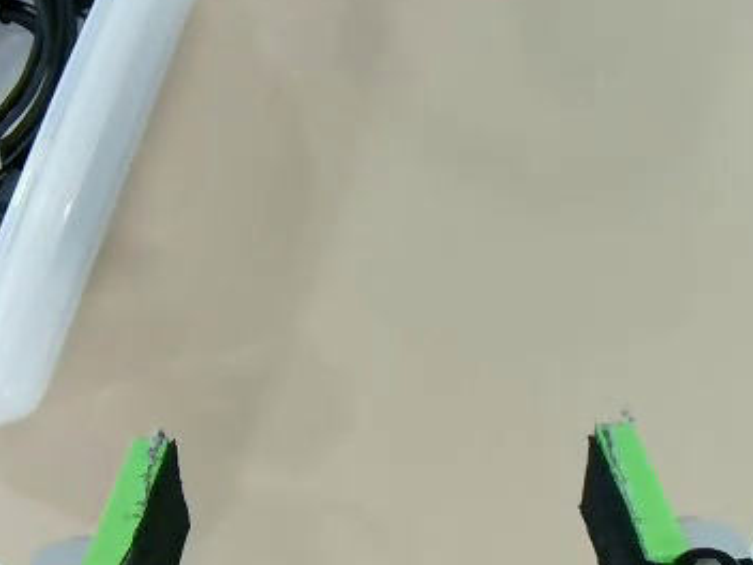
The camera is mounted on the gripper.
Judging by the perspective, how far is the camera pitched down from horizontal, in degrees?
Roughly 82°

